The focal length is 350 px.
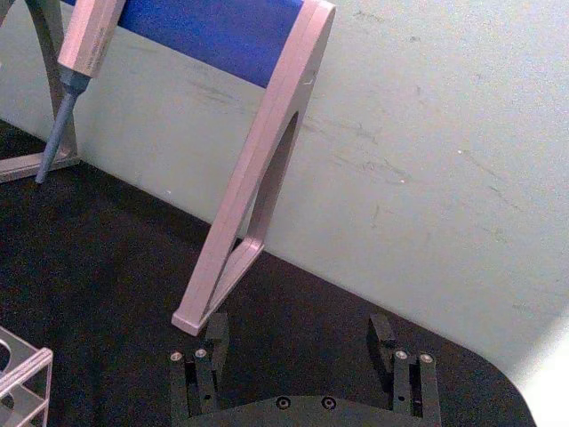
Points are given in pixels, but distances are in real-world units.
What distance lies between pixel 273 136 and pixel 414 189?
19.9 centimetres

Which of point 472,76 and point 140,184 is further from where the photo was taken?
point 140,184

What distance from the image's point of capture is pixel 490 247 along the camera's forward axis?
38.5 centimetres

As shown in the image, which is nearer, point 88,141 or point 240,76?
point 240,76

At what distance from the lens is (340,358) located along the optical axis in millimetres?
335

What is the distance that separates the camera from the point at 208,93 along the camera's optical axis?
1.357 feet

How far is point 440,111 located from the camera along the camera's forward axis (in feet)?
1.148

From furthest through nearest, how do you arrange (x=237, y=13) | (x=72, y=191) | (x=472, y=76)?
(x=72, y=191) → (x=472, y=76) → (x=237, y=13)

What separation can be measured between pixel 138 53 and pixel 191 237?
0.760ft

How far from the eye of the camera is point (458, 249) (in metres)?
0.394

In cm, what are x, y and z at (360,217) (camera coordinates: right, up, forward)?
(9.2, -0.4, 41.2)

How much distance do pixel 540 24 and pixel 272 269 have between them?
35.2cm

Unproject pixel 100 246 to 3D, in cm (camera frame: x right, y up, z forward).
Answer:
(-18.3, -3.3, 35.2)

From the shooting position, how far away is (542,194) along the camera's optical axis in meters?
0.354

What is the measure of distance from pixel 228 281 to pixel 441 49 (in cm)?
30.6

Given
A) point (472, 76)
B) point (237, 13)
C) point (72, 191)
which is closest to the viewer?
point (237, 13)

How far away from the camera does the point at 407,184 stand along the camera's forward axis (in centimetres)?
38.4

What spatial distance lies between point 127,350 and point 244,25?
0.862 ft

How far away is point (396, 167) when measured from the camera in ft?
1.249

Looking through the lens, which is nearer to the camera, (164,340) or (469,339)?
(164,340)

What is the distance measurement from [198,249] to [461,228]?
0.297 metres

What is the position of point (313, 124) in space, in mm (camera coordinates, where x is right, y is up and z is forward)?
(34, 99, 387)

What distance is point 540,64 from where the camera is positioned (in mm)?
316
